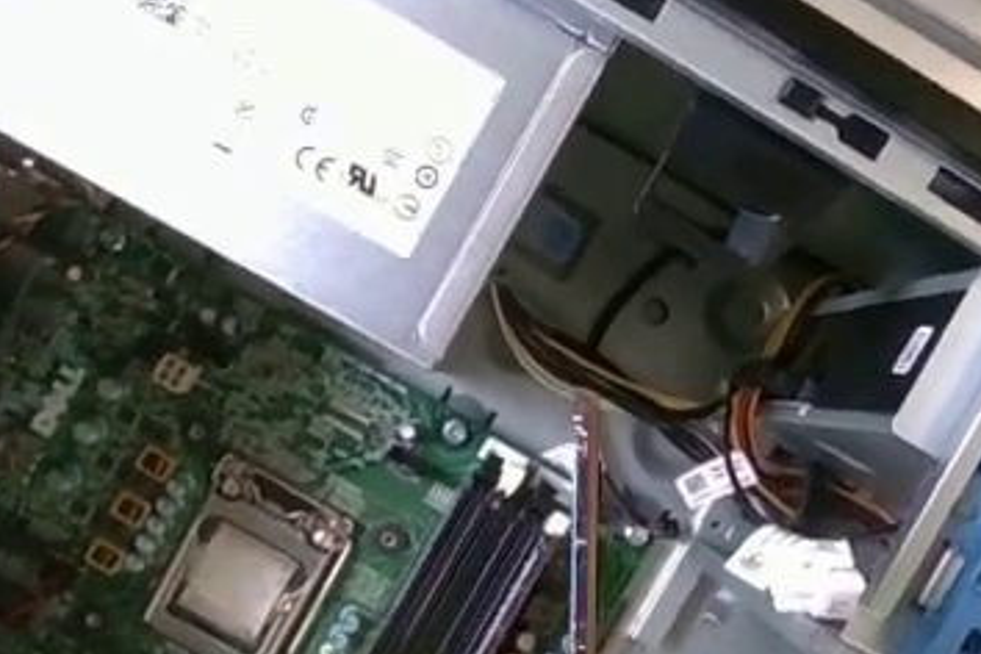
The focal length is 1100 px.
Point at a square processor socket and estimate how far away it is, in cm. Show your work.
Pixel: (250, 575)
Edge pixels: (184, 537), (314, 611)
Size in the image = sqrt((314 - 184)**2 + (611 - 537)**2) = 150 px
True size ~ 5.1 cm
Depth = focal length * true size / size in the image = 1100 * 5.1 / 150 = 37.4 cm
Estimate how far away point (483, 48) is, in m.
0.228
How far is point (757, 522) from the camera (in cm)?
37.4
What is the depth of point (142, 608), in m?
0.378
